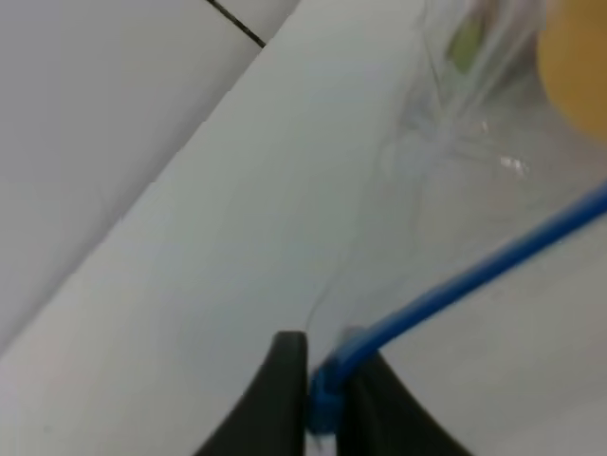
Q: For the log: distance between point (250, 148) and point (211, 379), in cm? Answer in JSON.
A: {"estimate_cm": 14.4}
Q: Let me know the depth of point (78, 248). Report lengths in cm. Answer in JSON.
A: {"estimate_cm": 45.7}
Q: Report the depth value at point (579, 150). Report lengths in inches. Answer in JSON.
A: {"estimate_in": 8.6}
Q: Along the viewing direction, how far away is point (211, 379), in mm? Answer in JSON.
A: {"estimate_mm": 310}
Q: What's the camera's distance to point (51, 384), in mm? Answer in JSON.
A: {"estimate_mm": 424}
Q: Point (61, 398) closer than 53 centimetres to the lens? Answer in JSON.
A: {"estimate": true}
